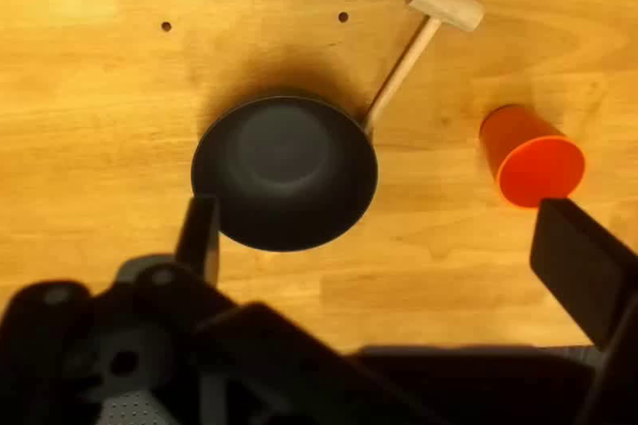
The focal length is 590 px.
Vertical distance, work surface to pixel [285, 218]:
0.032 m
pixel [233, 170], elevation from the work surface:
0.018 m
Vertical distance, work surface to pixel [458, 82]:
0.000 m
